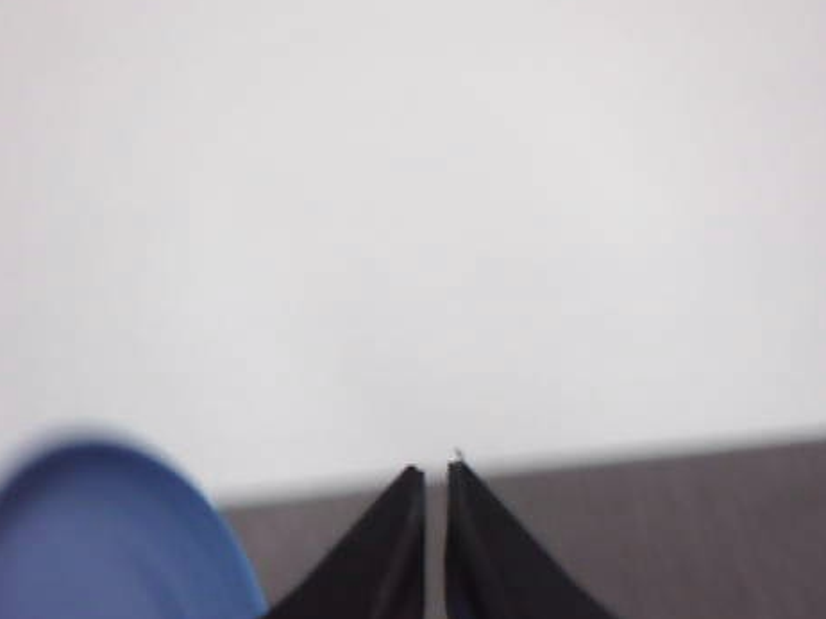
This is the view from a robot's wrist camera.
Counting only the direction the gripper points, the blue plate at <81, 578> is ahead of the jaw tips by 0.175 meters.
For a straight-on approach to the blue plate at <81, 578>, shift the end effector 0.150 meters left and 0.164 meters down.
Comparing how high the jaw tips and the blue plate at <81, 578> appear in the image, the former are higher.
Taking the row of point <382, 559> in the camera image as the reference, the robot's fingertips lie above it.
